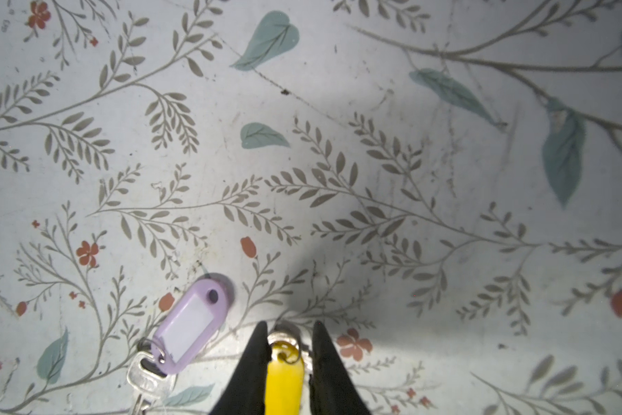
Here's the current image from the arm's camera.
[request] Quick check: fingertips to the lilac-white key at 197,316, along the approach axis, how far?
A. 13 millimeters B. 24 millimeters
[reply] A. 13 millimeters
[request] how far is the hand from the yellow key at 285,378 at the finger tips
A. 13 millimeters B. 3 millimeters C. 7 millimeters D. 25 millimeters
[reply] D. 25 millimeters
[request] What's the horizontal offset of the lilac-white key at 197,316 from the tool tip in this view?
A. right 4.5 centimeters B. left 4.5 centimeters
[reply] B. left 4.5 centimeters
